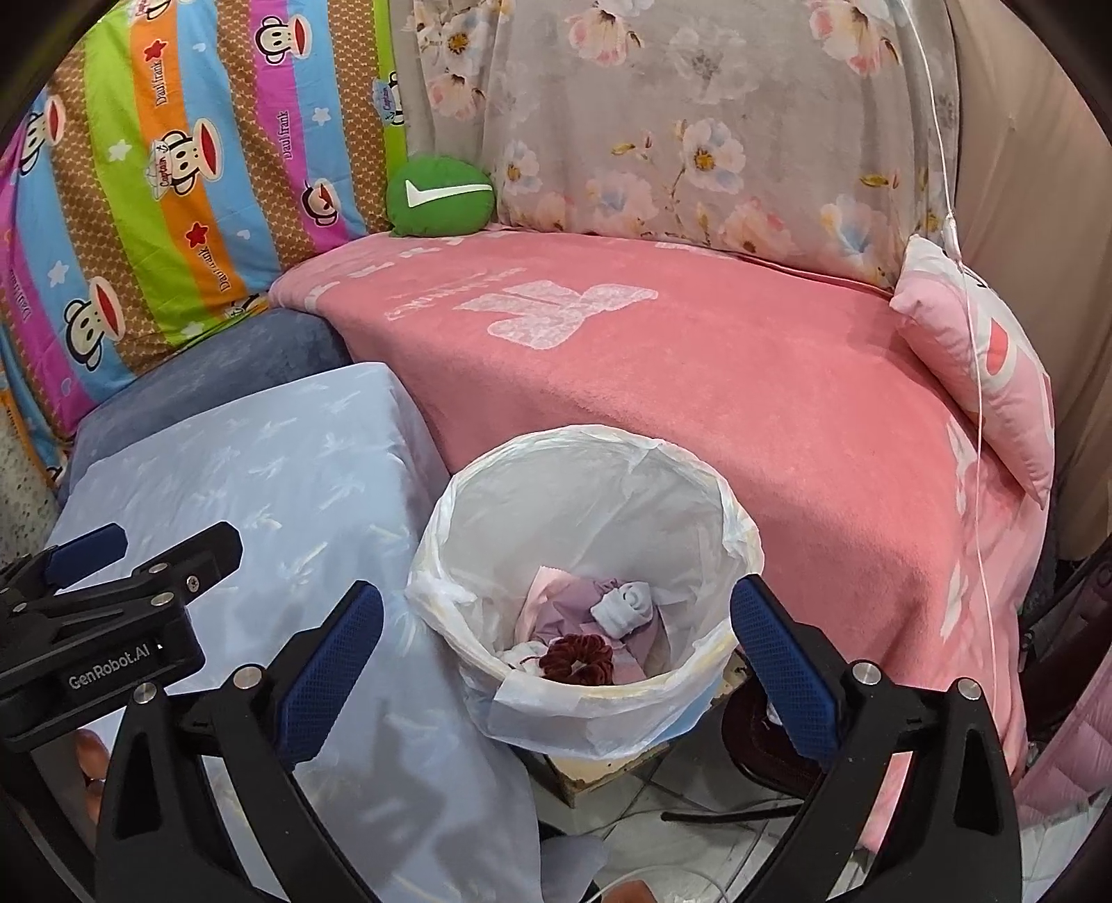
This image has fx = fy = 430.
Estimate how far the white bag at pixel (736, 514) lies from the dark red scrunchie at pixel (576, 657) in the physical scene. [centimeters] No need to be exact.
Around 20 centimeters, point to point.
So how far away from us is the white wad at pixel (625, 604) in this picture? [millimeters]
About 430 millimeters.
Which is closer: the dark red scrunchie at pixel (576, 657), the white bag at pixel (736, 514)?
The nearer one is the white bag.
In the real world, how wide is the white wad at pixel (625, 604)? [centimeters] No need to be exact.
About 6 centimeters.
